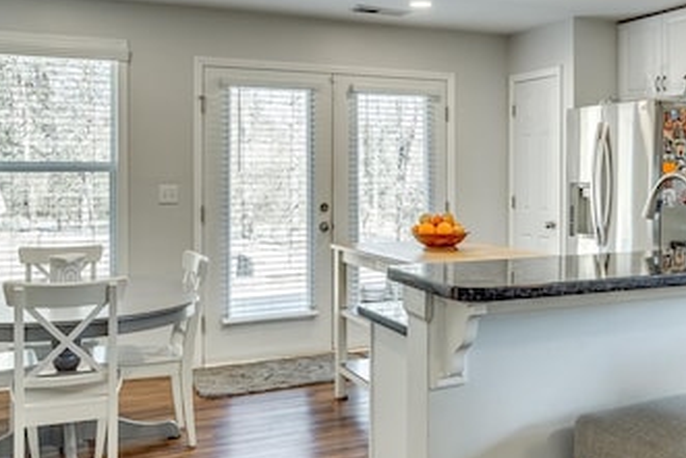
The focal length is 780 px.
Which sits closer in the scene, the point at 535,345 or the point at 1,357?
the point at 535,345

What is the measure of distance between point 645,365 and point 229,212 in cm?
373

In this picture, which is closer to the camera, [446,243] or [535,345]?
[535,345]

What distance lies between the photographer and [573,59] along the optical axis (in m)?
5.00

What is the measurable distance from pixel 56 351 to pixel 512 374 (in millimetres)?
1990

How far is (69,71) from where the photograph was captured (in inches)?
194

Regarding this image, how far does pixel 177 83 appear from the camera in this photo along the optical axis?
16.8 ft

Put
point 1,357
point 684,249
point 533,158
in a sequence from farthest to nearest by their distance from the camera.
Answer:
point 533,158 → point 1,357 → point 684,249

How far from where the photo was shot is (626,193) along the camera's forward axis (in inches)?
175

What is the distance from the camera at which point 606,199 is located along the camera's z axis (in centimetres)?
463

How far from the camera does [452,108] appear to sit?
5.71m

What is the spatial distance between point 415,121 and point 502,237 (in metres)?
1.13

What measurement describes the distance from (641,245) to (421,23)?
225 cm

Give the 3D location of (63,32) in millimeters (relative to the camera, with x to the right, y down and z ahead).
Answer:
(-1643, -1184, 4874)

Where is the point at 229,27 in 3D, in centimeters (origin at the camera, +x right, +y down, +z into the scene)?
(-73, -132, 519)

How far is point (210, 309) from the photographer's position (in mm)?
5300

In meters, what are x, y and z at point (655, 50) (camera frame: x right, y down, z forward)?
(2.02, -1.15, 4.73)

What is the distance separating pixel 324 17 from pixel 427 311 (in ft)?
13.0

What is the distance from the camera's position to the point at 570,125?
197 inches

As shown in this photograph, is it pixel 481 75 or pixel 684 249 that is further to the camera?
pixel 481 75

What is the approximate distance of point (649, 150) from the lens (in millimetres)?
4285

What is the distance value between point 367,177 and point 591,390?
12.5ft

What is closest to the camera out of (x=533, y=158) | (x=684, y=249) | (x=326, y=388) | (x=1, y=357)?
(x=684, y=249)
